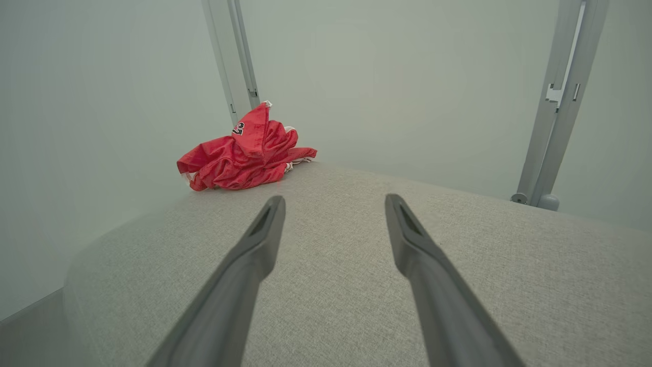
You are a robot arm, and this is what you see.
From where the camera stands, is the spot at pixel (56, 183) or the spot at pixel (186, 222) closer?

the spot at pixel (186, 222)

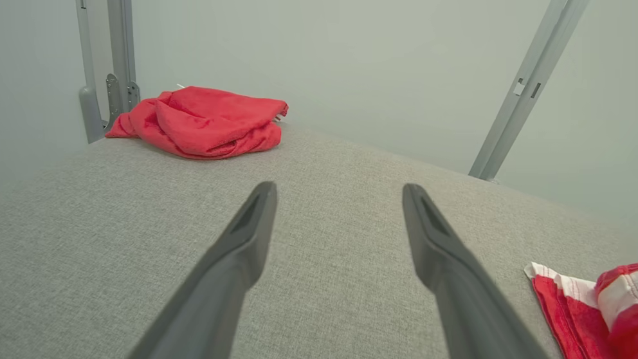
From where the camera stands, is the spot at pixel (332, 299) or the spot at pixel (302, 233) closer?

the spot at pixel (332, 299)

